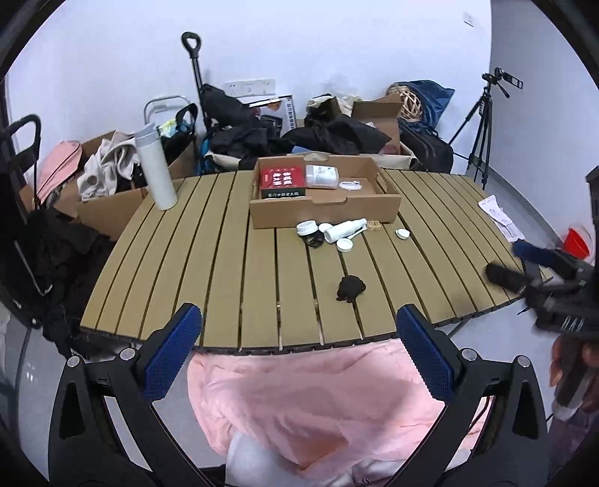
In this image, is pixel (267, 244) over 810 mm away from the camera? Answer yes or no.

No

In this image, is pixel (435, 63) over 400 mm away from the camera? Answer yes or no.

Yes

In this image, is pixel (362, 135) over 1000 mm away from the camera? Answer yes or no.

No

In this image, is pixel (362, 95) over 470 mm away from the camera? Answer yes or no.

Yes

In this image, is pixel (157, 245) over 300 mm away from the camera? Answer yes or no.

Yes

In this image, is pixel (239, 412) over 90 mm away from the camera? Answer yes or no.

Yes

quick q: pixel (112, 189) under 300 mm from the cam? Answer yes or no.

No

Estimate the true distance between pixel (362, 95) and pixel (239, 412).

Roughly 1266 mm.

